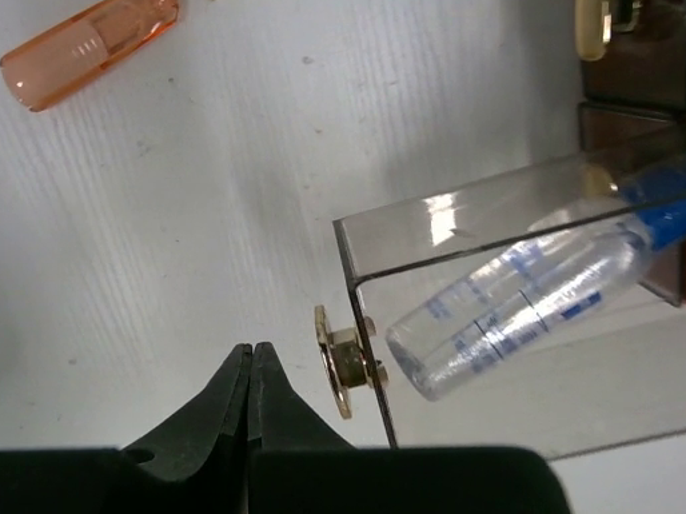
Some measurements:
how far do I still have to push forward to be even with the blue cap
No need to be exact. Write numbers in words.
Forty-one millimetres.
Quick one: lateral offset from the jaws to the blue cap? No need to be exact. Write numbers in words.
One hundred thirty-three millimetres to the right.
